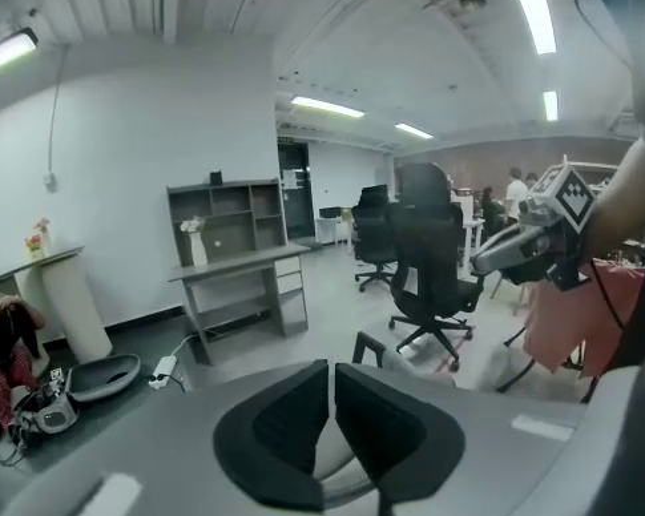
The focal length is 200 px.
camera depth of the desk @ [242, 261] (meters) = 1.40
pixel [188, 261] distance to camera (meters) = 1.39
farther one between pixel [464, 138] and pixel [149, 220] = pixel [464, 138]
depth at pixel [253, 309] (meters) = 1.67
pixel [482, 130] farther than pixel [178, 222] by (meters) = 2.36
